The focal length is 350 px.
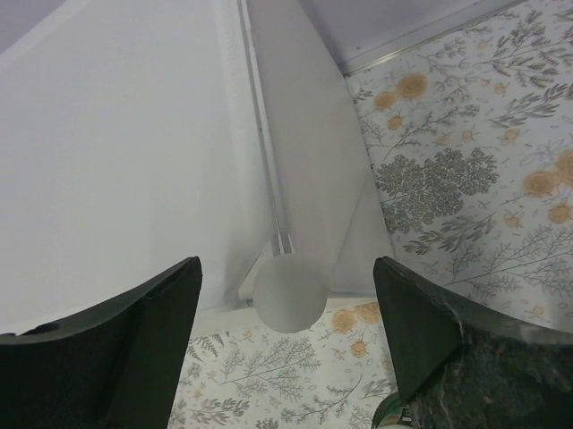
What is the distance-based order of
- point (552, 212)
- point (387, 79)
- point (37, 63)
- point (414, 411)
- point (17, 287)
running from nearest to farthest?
point (414, 411)
point (17, 287)
point (37, 63)
point (552, 212)
point (387, 79)

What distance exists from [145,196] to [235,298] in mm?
94

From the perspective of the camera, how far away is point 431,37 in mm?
481

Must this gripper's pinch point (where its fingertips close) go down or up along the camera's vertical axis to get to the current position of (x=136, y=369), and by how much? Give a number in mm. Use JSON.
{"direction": "down", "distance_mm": 19}

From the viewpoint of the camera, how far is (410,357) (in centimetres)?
10.4

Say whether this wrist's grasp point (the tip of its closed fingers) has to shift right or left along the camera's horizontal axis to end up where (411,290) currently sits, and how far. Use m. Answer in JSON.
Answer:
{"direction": "right", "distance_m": 0.037}

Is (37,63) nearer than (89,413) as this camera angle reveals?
No

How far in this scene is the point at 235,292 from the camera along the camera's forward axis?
0.170 meters

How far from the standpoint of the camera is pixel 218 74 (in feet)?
0.678

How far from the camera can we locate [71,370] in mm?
61

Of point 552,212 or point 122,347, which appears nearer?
point 122,347

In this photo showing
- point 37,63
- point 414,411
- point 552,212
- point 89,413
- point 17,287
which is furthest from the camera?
point 552,212

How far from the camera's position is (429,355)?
90mm

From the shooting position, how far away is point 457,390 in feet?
0.248

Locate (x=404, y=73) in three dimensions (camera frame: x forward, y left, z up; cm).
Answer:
(48.8, -16.0, 20.3)

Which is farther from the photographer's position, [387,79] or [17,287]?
[387,79]

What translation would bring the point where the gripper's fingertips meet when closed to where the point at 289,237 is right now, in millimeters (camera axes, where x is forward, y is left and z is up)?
(22, -1, 9)

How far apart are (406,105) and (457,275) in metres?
0.235

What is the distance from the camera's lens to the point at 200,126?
20.6 centimetres

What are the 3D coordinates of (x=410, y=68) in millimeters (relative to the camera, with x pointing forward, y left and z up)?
(485, -168, 210)

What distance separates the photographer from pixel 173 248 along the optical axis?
0.196 meters

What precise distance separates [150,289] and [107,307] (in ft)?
0.048

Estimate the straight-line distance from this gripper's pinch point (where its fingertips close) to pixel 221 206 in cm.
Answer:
5.7

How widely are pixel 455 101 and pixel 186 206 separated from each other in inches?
15.65

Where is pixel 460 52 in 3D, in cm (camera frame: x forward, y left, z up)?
(45.8, -22.6, 22.0)

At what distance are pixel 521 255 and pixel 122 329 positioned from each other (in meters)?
0.424

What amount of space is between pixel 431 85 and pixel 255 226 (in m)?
0.404
